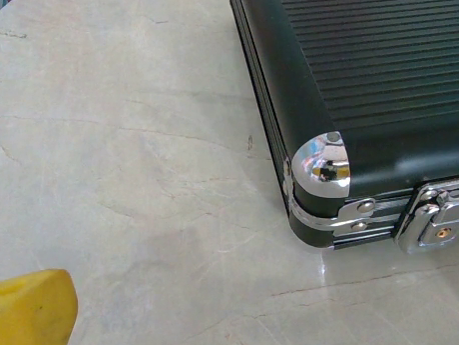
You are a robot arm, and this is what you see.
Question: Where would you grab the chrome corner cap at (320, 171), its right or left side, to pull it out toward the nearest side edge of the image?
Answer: Right.

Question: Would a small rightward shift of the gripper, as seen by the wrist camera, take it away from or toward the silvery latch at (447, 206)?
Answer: Toward.

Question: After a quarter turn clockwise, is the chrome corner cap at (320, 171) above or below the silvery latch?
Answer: Above.

